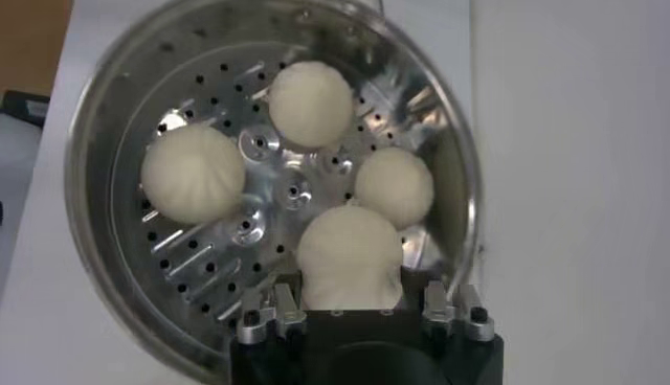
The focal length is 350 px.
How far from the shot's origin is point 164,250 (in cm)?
26.5

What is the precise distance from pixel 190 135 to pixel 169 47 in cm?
7.2

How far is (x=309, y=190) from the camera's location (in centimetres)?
31.6

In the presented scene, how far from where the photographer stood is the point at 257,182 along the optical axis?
11.84 inches

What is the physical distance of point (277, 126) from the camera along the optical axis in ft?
1.008

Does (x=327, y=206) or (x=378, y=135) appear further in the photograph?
(x=378, y=135)

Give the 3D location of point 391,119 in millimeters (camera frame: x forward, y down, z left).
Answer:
(351, -80, -54)

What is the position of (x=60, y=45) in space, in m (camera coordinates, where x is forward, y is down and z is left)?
(1.039, -0.467, 0.845)

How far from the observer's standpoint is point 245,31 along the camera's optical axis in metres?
0.300

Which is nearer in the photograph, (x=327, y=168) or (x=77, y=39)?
(x=327, y=168)

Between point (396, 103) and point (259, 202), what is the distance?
0.545 feet

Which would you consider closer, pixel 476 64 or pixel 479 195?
pixel 479 195

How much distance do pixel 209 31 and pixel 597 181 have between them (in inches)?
17.82

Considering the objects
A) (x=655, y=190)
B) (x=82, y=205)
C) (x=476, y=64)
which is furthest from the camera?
(x=476, y=64)

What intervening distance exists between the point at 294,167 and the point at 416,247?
0.447 ft

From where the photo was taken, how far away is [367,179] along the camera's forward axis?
31.0 centimetres

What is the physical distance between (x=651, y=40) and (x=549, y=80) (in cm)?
10.8

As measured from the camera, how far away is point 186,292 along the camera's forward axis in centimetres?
26.5

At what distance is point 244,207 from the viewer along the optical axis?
29.3cm

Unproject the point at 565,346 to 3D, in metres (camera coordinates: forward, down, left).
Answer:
(0.411, 0.178, -0.275)

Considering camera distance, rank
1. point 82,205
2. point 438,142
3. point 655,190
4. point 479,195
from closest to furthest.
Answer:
1. point 82,205
2. point 479,195
3. point 438,142
4. point 655,190

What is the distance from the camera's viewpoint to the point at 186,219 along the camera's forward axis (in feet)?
0.833

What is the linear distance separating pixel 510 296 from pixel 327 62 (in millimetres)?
398
